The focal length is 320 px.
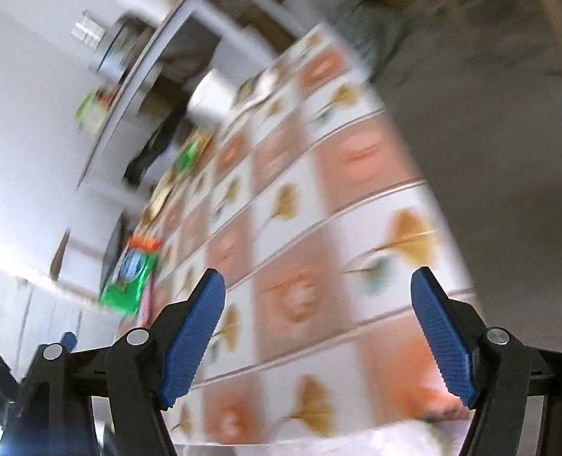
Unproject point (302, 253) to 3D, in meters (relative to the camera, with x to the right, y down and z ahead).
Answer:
(0.019, 0.022, 0.273)

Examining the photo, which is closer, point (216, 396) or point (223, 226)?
point (216, 396)

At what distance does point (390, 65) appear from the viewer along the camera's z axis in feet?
3.327

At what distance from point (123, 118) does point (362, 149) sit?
2.008m

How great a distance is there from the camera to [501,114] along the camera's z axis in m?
0.613

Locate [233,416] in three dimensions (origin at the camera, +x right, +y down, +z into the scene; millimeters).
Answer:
(-50, 179, 257)

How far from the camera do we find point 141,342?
0.078 meters

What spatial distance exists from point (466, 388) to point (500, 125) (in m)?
0.794

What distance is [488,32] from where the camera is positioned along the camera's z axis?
0.696m

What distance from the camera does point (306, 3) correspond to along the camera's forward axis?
1285 millimetres

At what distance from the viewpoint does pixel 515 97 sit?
0.589 m

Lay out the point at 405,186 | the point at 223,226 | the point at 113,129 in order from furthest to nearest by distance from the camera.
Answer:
the point at 113,129 → the point at 223,226 → the point at 405,186

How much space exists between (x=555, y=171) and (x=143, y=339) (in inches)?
29.47

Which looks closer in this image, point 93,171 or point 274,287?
point 274,287

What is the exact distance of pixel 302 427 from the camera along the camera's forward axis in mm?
198

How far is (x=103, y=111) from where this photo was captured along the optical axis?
1.275 meters

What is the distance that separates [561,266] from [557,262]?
1.4 cm

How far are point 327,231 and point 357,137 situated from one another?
101 millimetres

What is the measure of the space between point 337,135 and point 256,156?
14.9 centimetres

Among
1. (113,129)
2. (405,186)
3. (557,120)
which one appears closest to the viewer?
(405,186)

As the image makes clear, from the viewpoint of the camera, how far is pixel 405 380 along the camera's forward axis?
16.6 centimetres

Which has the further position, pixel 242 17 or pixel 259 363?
pixel 242 17

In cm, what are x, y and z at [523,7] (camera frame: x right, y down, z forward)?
(76.9, -70.4, 59.4)
